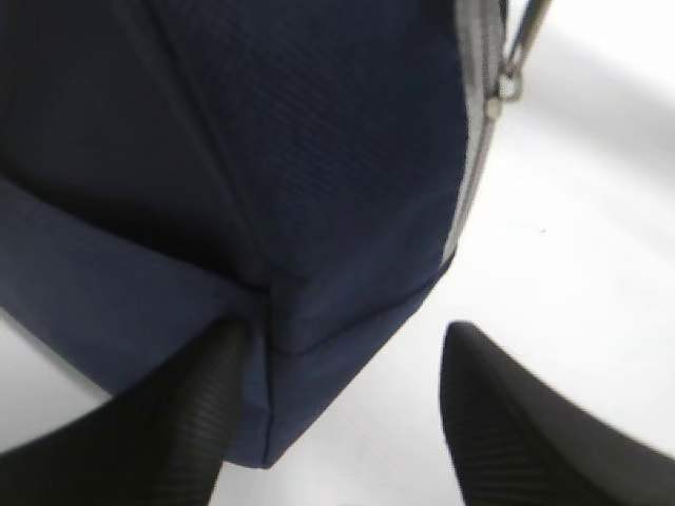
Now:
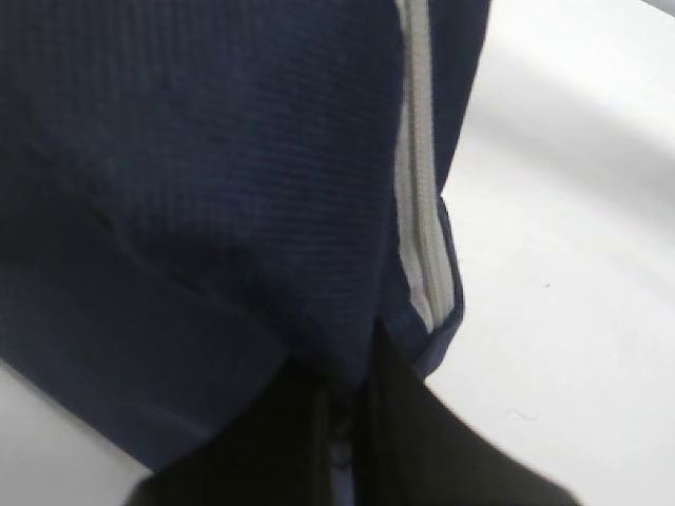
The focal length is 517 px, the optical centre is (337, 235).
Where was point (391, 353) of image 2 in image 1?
on the gripper
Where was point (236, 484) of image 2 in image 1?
on the gripper
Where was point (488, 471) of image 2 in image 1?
on the gripper
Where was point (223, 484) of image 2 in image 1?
on the gripper
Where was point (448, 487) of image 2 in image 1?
on the gripper
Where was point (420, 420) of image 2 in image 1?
on the gripper
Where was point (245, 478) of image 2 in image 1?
on the gripper
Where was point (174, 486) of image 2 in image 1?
on the gripper
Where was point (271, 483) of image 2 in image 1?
on the gripper
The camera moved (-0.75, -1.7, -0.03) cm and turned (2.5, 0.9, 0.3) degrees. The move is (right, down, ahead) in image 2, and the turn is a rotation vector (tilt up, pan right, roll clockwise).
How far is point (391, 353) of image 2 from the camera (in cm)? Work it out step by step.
Same point in image 1: it moves with the camera, so can't triangulate
Estimated depth ≈ 9.9 cm
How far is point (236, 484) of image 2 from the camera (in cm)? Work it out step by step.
Same point in image 1: it moves with the camera, so can't triangulate
Estimated depth ≈ 5.7 cm
